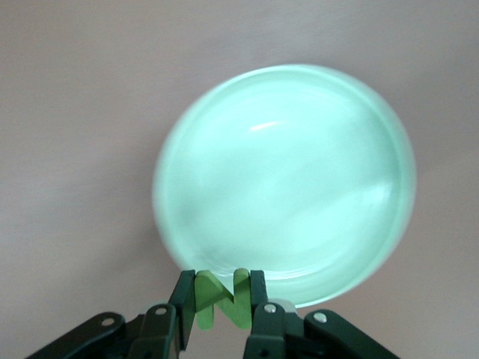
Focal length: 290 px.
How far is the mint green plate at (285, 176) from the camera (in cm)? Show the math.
Real size ≈ 21.3 cm
Edges: (164, 147), (409, 213)
Apparent size = √((409 − 164)² + (213 − 147)²) = 254 px
Depth = focal length × real size / apparent size = 290 × 21.3 / 254 = 24.3 cm
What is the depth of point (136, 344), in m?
0.090
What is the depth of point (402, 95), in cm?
23.6
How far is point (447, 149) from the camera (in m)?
0.248
